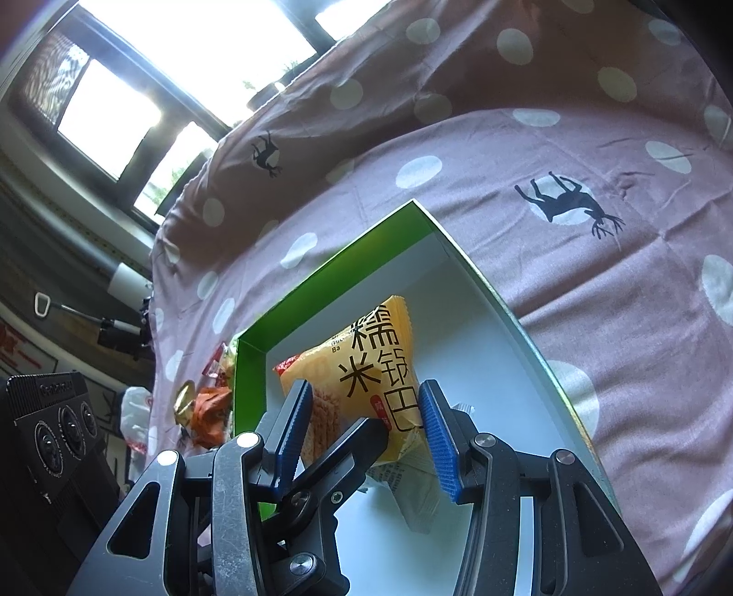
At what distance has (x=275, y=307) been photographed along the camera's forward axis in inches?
9.48

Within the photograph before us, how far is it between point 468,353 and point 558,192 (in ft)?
0.60

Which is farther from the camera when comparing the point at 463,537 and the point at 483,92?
the point at 483,92

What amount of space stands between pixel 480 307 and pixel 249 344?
0.21 m

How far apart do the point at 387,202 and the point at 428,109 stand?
0.22 meters

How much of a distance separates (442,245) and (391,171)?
216 mm

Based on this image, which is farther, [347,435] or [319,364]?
[319,364]

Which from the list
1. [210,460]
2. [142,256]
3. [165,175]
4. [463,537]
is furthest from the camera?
[142,256]

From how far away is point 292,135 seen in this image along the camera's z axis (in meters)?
0.47

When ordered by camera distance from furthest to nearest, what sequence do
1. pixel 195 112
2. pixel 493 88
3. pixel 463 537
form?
pixel 195 112 → pixel 493 88 → pixel 463 537

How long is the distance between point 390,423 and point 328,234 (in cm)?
32.9

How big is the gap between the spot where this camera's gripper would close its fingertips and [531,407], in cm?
10.7

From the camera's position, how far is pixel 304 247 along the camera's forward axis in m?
0.41

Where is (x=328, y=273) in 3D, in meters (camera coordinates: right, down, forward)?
(-0.029, -0.032, 0.228)

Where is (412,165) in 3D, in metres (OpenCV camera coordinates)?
(0.067, -0.206, 0.352)

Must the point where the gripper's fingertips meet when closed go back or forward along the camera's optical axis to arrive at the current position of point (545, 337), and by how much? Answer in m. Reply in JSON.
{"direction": "forward", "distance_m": 0.037}

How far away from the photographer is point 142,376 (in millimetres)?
1701

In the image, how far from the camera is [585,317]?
152 mm

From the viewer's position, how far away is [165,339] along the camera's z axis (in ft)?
1.89

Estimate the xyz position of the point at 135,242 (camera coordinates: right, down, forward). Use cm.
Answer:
(-121.9, -38.0, 110.3)

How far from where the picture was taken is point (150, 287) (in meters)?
1.08

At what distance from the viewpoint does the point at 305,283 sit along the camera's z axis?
9.07 inches

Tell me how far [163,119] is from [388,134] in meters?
1.14

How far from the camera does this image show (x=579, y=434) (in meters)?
0.08

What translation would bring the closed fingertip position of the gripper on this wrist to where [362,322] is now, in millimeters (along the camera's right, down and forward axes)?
(-2, -32, 2)

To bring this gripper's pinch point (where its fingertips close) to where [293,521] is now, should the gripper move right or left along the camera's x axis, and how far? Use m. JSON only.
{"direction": "left", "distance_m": 0.022}
